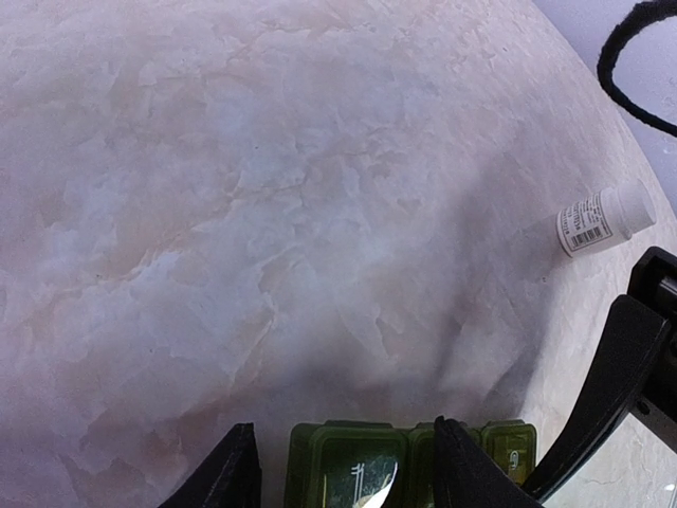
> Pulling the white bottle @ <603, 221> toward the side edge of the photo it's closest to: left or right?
right
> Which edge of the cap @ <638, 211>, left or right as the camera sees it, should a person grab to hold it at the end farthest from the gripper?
right
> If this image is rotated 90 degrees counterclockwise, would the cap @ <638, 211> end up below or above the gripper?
above
